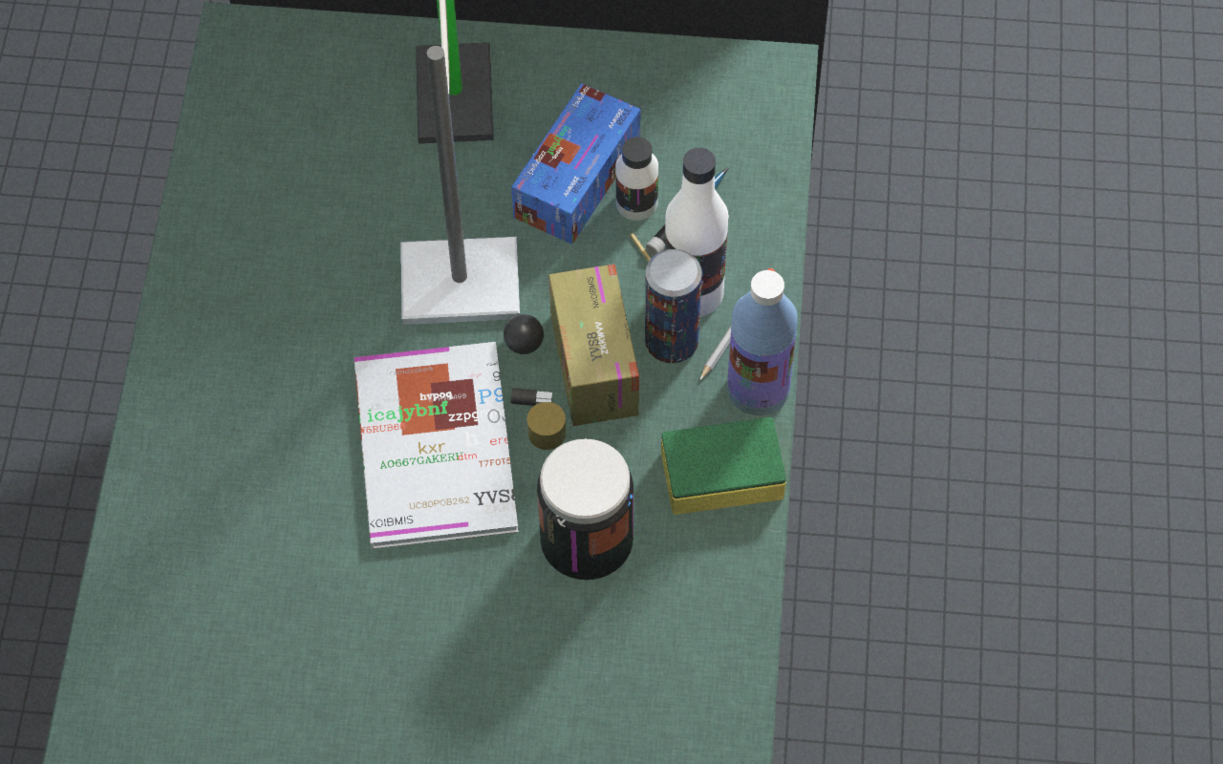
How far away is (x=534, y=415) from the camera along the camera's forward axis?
97.68 inches

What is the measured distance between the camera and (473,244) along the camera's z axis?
8.513ft

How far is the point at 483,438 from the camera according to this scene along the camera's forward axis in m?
2.488

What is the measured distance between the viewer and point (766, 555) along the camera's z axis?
2.439 meters

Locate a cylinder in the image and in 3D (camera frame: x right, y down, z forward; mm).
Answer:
[547, 425], at (-62, 42, 2476)

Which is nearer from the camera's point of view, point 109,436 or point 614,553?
point 614,553

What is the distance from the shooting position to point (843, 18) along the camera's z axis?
12.854 feet

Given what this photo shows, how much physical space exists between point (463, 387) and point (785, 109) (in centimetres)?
47.1

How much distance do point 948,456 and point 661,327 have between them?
1152 millimetres

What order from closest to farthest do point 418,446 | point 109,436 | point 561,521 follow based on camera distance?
point 561,521, point 418,446, point 109,436

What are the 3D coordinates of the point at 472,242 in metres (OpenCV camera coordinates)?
(-0.140, -0.141, 2.597)

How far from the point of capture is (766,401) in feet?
8.171

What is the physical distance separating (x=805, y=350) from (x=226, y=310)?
1.243 metres

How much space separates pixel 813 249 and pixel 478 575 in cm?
139.9

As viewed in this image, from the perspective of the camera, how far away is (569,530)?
233.5 cm

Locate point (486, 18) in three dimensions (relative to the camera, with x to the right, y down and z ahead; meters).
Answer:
(-0.142, -0.413, 2.935)

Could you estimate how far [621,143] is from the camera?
2617 millimetres

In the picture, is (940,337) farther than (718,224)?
Yes
